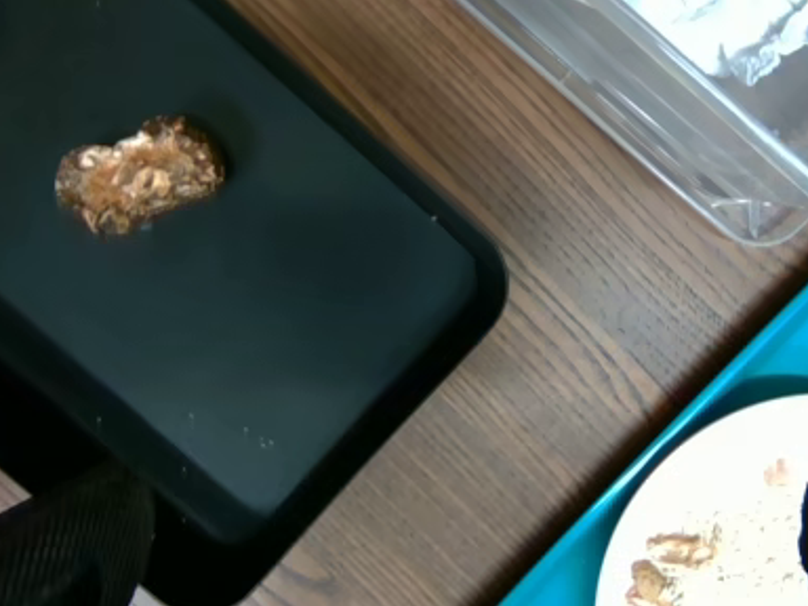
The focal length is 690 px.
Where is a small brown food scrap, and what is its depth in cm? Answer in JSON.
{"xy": [125, 182], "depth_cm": 26.6}
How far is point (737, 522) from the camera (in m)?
0.297
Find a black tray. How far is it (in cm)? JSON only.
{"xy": [217, 348], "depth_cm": 29.4}
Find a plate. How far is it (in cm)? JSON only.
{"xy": [726, 480], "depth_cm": 29.6}
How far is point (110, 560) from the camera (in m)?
0.085
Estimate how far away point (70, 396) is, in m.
0.291
